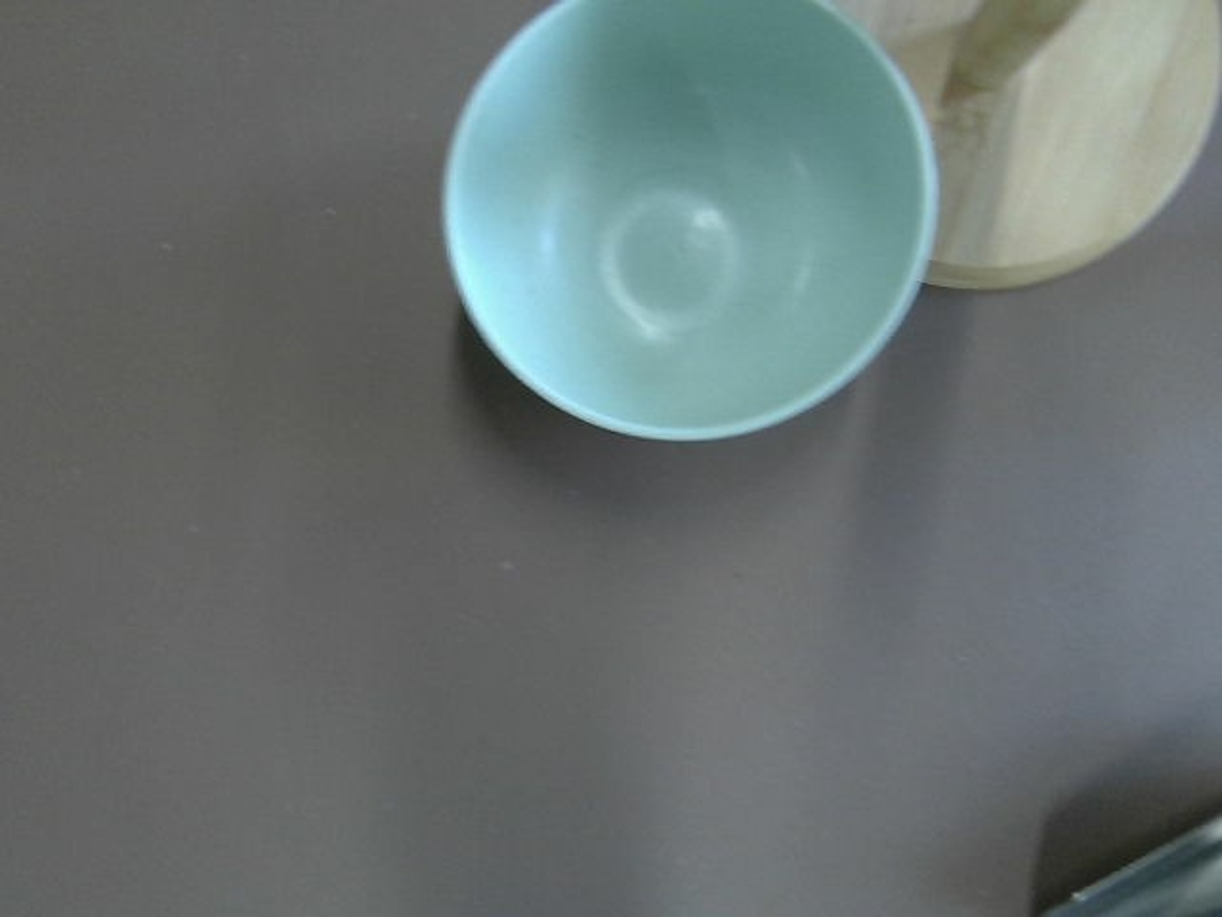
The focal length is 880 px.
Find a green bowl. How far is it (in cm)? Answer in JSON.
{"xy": [690, 209], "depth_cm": 29.5}
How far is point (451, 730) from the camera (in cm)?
29.9
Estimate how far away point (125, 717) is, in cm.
30.5
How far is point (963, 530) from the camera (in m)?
0.29
